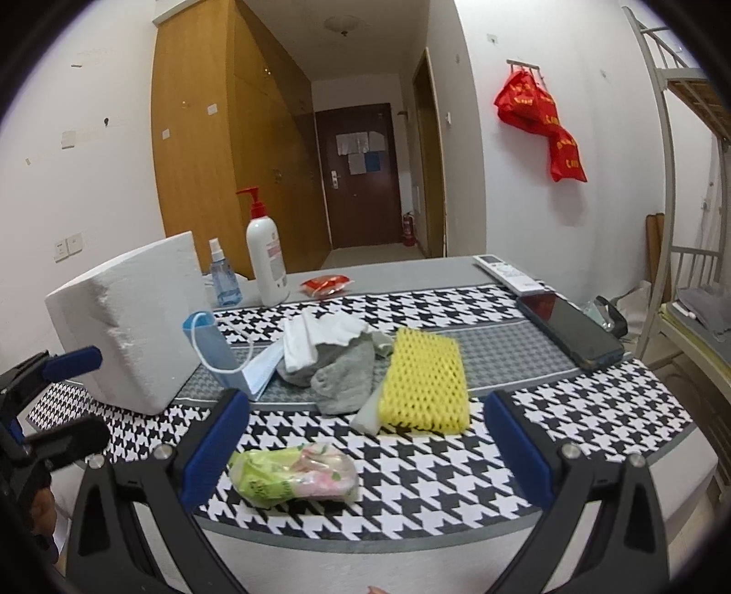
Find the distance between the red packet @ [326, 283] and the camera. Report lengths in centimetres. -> It's roughly 44.6 centimetres from the lens.
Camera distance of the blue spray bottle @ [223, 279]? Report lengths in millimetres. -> The camera is 463 millimetres from the blue spray bottle @ [223, 279].
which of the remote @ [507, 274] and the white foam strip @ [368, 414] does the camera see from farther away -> the remote
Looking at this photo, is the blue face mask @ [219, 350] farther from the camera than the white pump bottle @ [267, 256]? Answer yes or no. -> no
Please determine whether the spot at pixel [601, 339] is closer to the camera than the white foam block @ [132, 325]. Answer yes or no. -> no
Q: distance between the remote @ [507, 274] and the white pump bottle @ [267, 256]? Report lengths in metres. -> Approximately 0.385 metres.
